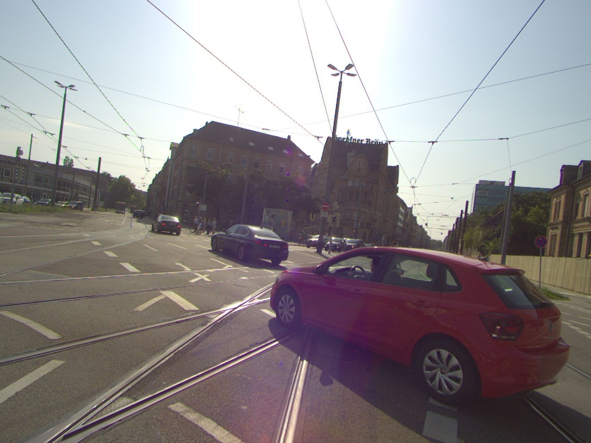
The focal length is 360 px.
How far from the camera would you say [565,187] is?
4477cm

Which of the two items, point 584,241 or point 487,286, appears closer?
point 487,286

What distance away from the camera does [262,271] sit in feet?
40.5

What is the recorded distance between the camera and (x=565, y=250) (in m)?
44.2

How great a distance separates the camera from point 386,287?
4314 mm

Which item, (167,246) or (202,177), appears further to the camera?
(202,177)

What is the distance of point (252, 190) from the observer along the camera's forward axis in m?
70.2

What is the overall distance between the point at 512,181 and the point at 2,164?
7625 cm

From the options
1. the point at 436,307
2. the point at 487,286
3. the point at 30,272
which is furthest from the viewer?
the point at 30,272

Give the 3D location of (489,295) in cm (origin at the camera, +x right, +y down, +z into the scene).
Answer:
(185, 69, 353)

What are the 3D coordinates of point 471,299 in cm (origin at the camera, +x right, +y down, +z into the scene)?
(171, 73, 359)

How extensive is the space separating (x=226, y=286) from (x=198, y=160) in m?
60.5

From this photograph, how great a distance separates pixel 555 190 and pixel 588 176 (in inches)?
371

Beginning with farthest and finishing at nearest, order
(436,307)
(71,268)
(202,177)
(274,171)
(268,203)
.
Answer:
1. (274,171)
2. (268,203)
3. (202,177)
4. (71,268)
5. (436,307)

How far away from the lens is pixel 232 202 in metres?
68.5

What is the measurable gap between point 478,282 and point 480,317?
311 millimetres

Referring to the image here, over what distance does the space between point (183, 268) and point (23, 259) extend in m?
3.77

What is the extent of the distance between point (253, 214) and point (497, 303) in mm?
67637

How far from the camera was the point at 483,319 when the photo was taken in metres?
3.43

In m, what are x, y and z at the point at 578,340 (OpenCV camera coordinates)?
(2.56, 1.04, 3.37)

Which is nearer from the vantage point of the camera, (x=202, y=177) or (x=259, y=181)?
(x=202, y=177)

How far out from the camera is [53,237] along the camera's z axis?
46.2 ft

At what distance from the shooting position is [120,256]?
11.1m
